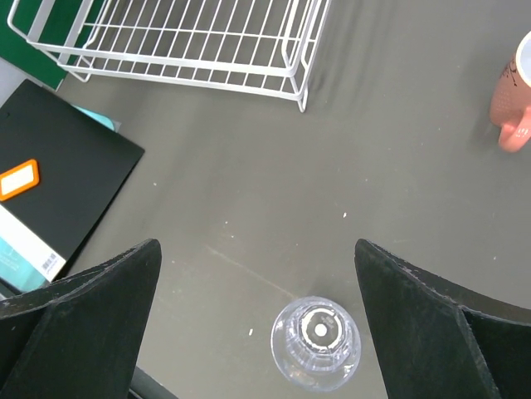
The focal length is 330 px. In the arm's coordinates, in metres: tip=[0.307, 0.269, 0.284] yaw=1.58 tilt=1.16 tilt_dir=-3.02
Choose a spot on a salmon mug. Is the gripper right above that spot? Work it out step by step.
Salmon mug: at (513, 100)
Where the gripper would land: (312, 277)
Offset right in the image ~ 0.211 m
Offset up in the image ~ 0.164 m
Image right, in the arm's axes = (cos(yaw), sin(yaw)) = (cos(1.58), sin(1.58)) = (-0.009, 1.000)
Image up, in the arm's axes = (-sin(yaw), cos(yaw)) = (-1.000, -0.009)
Move = offset right * image right + offset up * image up = 0.211 * (-0.009, 1.000) + 0.164 * (-1.000, -0.009) = (-0.166, 0.210) m
Target = tip + move = (0.307, 0.269) + (-0.166, 0.210) = (0.141, 0.479) m
Length of the move = sqrt((-0.166)**2 + 0.210**2) = 0.268 m
Lined up (within 0.02 m)? 0.268 >= 0.02, so no
